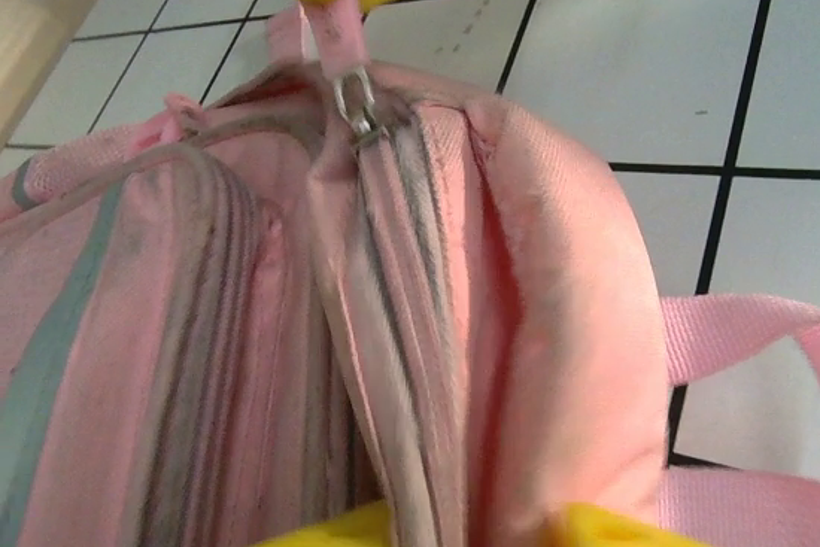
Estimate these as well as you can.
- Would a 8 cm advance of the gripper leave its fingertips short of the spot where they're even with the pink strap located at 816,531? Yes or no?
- no
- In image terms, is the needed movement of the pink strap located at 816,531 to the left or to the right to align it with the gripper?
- left
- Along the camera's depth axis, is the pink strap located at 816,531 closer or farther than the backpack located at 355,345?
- farther
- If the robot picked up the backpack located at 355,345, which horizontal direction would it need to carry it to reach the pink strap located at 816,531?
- right
